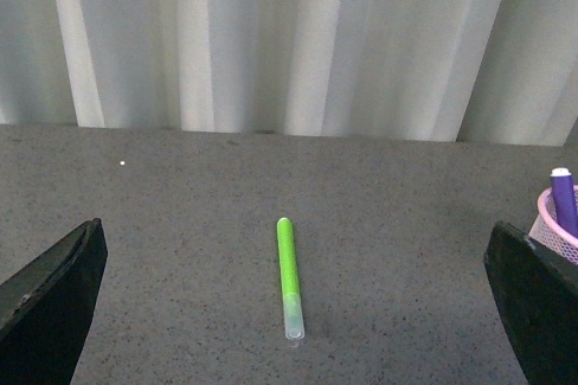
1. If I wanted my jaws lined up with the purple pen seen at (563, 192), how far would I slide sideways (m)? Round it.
right: 0.26
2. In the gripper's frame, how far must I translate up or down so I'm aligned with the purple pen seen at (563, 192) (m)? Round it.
down: 0.17
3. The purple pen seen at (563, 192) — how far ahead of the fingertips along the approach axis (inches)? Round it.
10
